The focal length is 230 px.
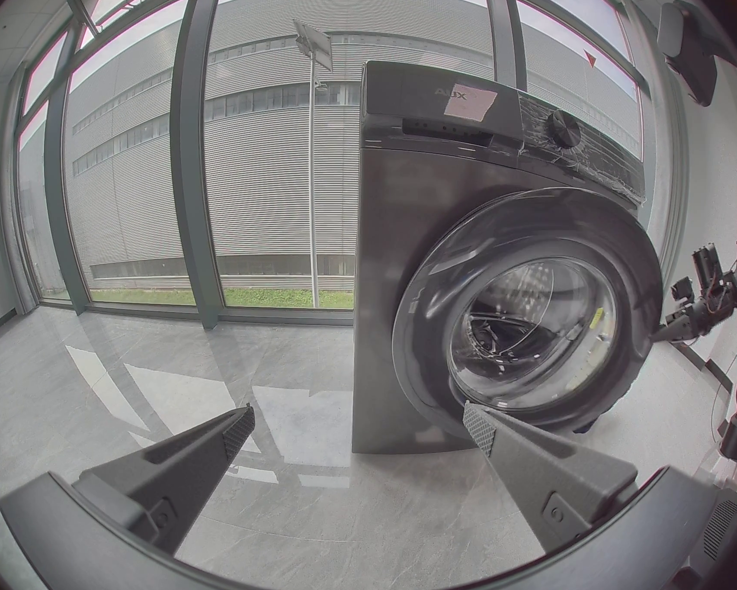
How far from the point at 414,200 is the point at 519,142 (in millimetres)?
171

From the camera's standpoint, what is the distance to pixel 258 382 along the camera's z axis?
2.549 feet

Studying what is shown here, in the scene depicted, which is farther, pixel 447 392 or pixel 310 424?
pixel 310 424

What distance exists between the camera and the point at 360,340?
1.225 feet

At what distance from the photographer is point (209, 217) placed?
3.124 ft

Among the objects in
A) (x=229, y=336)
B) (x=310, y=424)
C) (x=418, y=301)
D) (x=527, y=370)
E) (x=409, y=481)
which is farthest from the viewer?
(x=229, y=336)

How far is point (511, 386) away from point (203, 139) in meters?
1.491

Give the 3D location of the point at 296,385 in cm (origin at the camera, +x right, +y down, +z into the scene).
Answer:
(-26.8, 34.4, 79.1)

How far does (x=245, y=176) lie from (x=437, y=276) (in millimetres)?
1042

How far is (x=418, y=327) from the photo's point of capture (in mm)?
329

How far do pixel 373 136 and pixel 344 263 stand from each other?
884 millimetres

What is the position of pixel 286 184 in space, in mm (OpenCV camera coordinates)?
(-368, -510, 928)

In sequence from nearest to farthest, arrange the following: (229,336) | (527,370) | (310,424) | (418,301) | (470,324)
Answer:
(418,301) → (470,324) → (527,370) → (310,424) → (229,336)

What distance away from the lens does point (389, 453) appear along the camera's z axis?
0.556 meters

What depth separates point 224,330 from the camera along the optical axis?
3.474ft

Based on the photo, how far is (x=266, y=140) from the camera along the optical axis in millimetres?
832

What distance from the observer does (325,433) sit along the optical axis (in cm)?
62.0

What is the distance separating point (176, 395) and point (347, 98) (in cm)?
140.4

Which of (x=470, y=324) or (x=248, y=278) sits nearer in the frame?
(x=470, y=324)

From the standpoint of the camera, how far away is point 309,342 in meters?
1.037

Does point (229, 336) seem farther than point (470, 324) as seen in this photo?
Yes

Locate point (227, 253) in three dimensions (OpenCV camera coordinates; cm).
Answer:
(-74.0, -22.1, 104.8)

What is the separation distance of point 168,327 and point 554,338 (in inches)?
66.09
